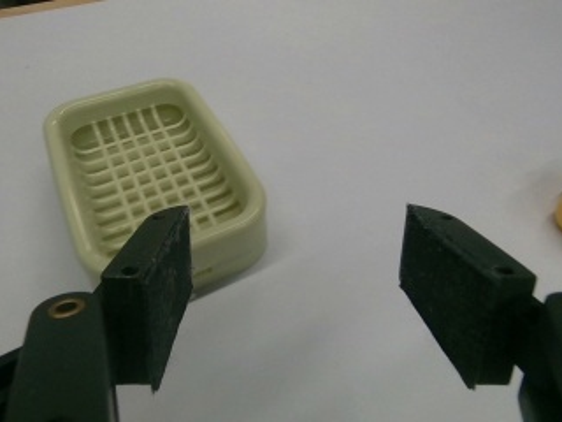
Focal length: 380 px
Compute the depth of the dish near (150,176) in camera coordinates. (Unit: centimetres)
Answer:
approximately 19.4 cm
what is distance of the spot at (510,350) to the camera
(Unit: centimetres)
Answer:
approximately 7.3 cm
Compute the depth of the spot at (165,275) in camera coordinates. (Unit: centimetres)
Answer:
approximately 7.9 cm
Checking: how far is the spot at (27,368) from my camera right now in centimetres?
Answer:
approximately 5.2 cm
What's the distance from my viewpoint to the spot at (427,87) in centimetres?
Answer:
approximately 29.5 cm
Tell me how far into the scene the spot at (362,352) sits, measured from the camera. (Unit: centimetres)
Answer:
approximately 16.4 cm
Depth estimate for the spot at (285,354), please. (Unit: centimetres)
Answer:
approximately 16.0 cm
